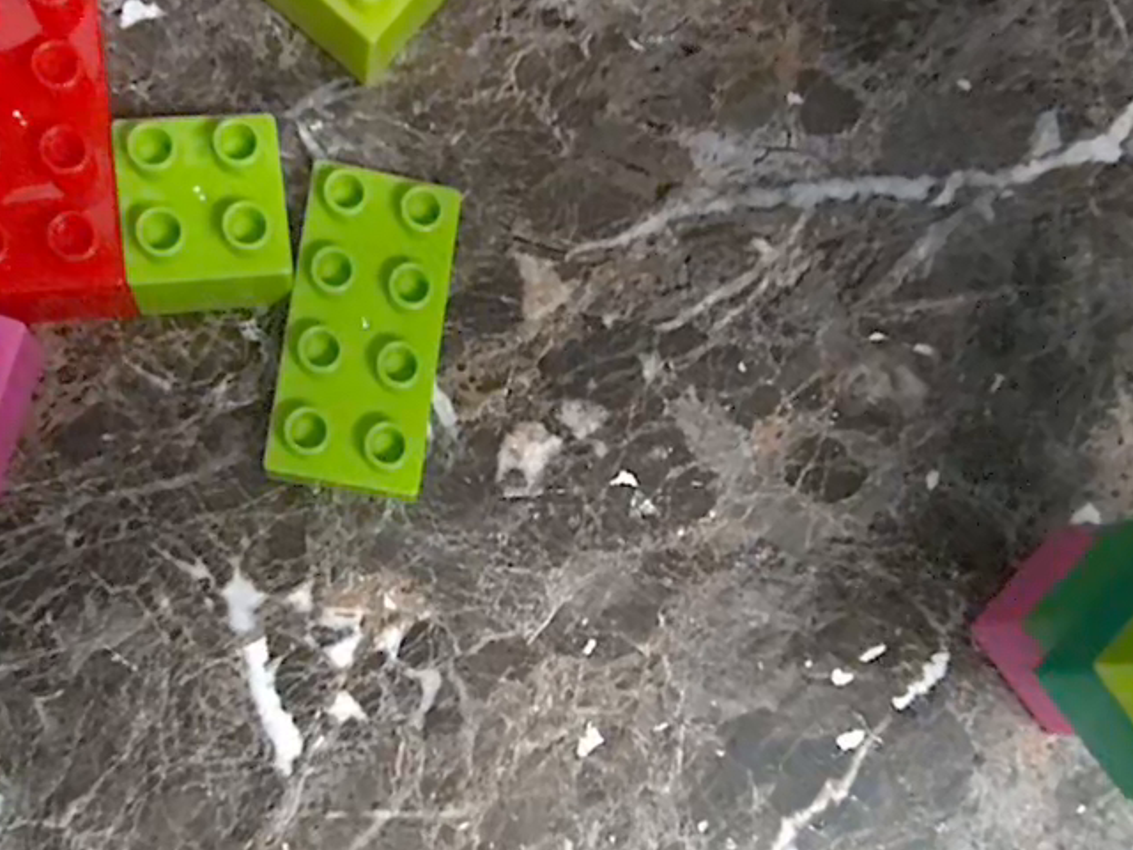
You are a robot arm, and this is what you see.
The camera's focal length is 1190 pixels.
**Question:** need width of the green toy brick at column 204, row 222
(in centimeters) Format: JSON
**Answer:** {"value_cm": 3.1}

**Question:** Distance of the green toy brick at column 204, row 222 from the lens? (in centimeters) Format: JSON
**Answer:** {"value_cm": 23.5}

